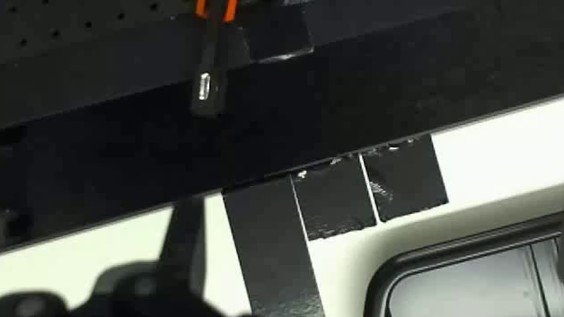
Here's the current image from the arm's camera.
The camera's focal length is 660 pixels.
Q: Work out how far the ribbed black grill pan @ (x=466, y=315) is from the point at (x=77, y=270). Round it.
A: Roughly 27 cm.
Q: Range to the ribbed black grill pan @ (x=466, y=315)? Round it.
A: Its depth is about 46 cm.
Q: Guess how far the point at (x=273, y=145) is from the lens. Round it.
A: The camera is 119 cm from the point at (x=273, y=145).
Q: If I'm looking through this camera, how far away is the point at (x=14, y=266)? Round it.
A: Roughly 47 cm from the viewpoint.
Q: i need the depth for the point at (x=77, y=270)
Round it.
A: 47 cm.
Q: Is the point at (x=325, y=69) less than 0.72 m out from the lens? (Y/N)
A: N
